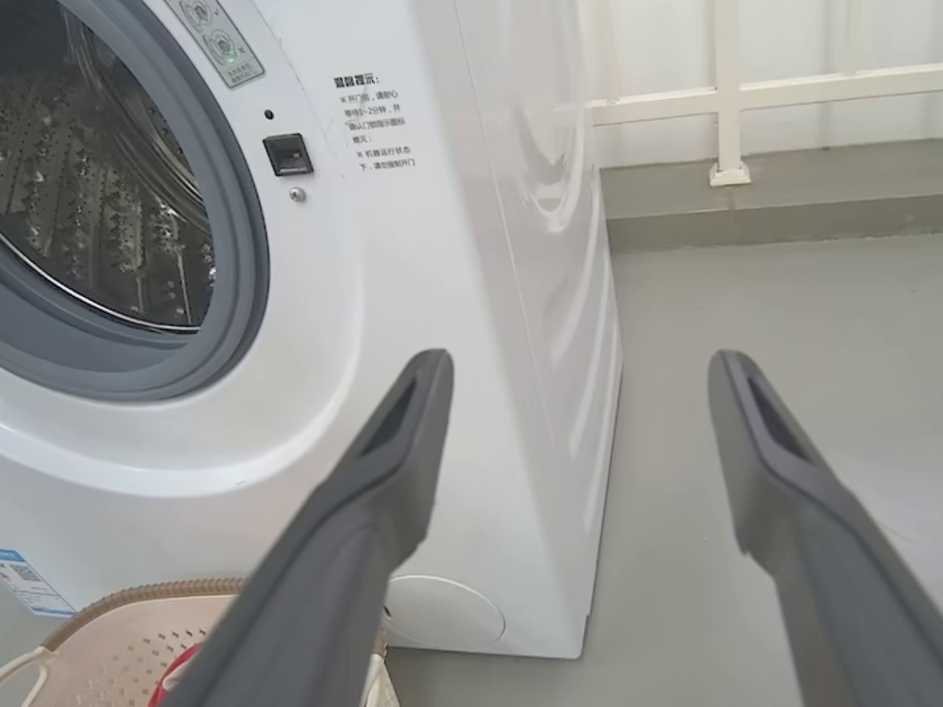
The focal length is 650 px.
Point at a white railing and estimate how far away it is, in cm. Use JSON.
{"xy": [872, 86], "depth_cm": 112.2}
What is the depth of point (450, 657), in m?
0.57
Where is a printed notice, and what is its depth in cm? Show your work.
Location: (370, 103)
Edges: (364, 74), (387, 171)
Size in pixels = sqrt((387 - 364)^2 + (171 - 74)^2) = 100 px
Real size: about 4.5 cm
Distance = focal length * real size / size in pixels = 650 * 4.5 / 100 = 29.2 cm
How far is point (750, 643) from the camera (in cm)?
54.8
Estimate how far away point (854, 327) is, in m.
0.91
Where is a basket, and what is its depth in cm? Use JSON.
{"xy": [101, 661], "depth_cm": 51.7}
